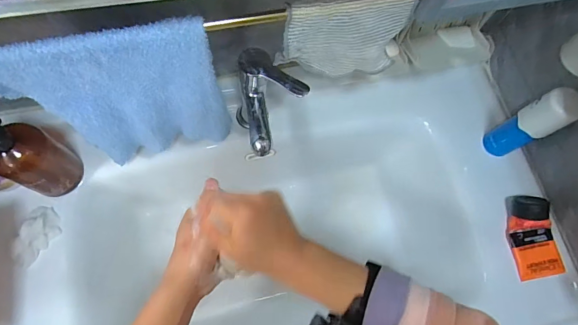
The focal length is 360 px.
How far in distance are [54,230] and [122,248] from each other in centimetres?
11.2

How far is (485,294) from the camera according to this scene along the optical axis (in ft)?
1.936

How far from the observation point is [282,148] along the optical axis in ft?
2.121

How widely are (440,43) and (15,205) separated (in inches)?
27.50

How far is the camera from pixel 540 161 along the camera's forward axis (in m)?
0.637

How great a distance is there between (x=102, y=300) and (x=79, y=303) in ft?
0.116

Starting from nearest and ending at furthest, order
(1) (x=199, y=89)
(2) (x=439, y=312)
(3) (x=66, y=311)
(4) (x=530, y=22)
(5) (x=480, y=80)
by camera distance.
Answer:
(2) (x=439, y=312) → (1) (x=199, y=89) → (3) (x=66, y=311) → (4) (x=530, y=22) → (5) (x=480, y=80)

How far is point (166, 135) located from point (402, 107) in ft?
1.422

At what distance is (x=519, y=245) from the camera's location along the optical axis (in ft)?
1.956

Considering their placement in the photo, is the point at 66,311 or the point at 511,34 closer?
the point at 66,311

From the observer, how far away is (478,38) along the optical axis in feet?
1.795

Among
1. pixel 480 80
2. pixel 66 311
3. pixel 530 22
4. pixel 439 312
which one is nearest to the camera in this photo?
pixel 439 312

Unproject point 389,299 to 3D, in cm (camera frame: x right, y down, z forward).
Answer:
(8.9, 12.2, 32.2)

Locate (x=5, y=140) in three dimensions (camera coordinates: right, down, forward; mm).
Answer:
(-348, -26, 417)

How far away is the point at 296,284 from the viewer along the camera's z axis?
1.128 ft

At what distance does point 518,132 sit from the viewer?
1.913ft

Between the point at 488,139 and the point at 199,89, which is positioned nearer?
the point at 199,89

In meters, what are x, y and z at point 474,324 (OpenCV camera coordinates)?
(0.156, 0.137, 0.311)

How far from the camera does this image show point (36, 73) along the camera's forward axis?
1.048 feet

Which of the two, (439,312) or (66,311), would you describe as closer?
(439,312)

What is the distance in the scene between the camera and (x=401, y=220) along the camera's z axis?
709mm

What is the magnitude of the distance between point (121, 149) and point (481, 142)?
1.962 feet

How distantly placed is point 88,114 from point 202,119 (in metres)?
0.138
